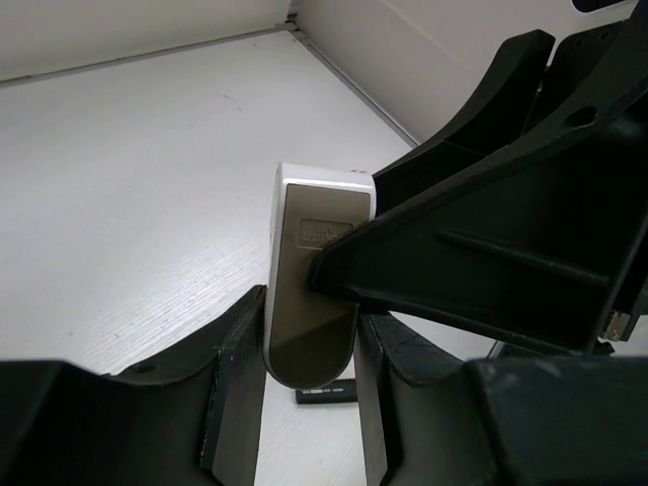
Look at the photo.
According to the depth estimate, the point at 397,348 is 8.5 centimeters from the camera.
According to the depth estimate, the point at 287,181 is 10.5 centimeters from the camera.
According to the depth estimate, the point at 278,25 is 83.8 centimeters from the camera.
